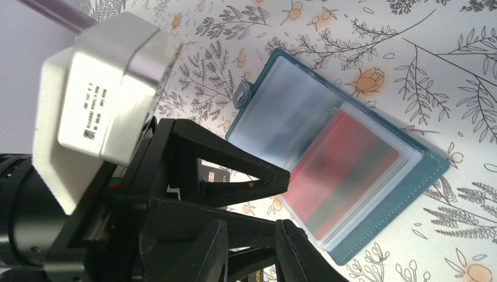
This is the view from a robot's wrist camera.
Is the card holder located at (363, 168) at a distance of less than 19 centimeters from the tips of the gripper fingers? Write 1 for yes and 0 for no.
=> 1
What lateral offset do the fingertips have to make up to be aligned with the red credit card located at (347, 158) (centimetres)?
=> Right by 6.6 centimeters.
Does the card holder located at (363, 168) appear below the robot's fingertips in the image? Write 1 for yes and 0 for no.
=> 0.
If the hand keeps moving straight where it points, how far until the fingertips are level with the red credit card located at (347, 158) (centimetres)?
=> 8.7 centimeters.
